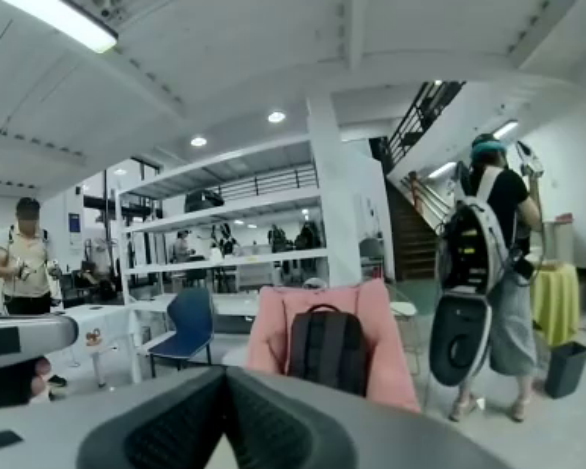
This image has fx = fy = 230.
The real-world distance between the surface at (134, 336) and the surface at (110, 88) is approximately 2.40m.
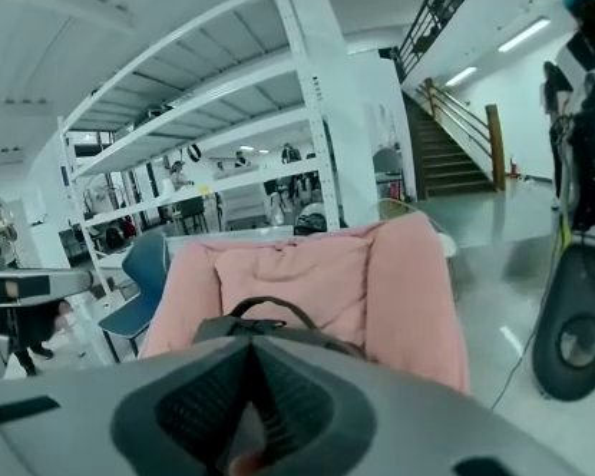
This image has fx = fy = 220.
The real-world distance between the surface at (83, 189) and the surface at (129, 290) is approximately 3.65m.
